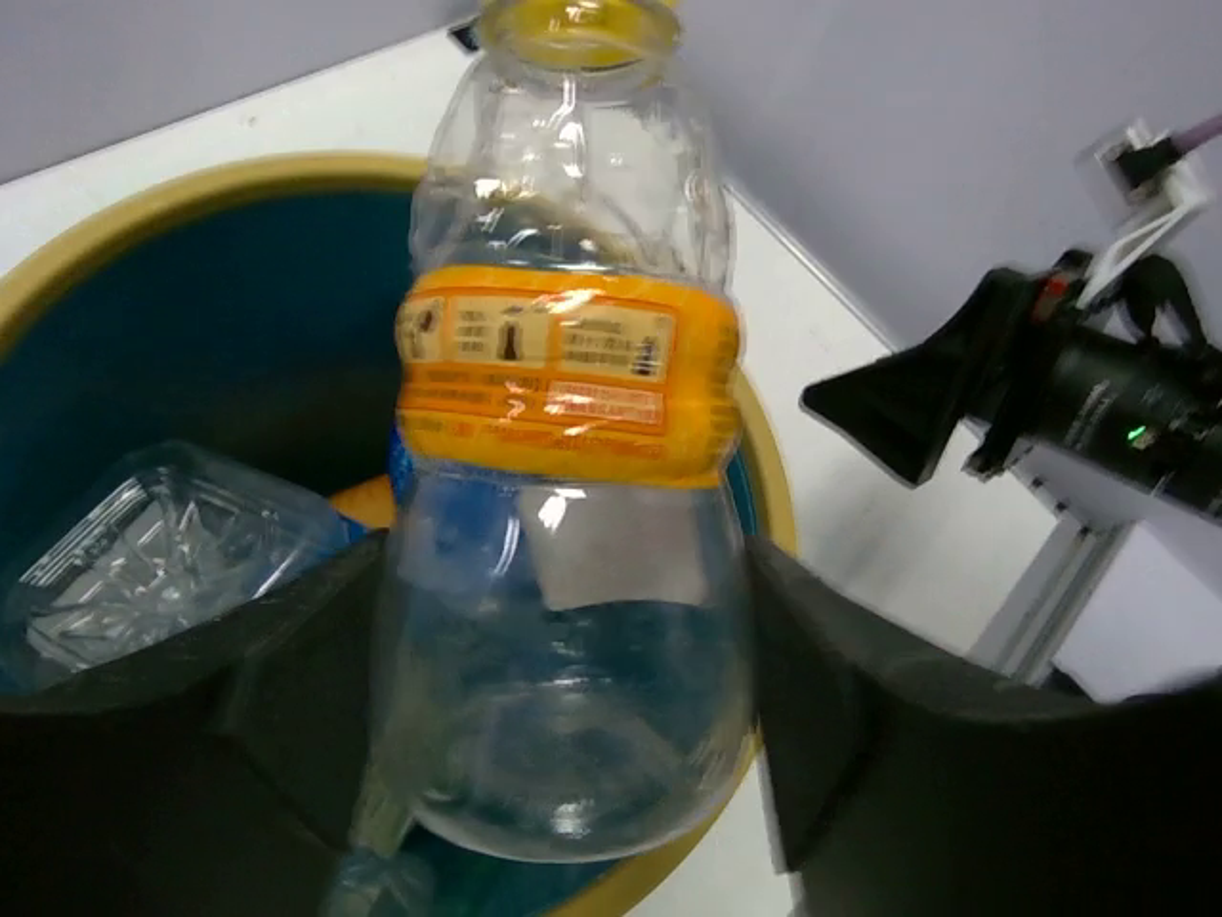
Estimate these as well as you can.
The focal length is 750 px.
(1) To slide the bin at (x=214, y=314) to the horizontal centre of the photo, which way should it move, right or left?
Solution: right
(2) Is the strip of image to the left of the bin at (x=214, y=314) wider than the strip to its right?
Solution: no
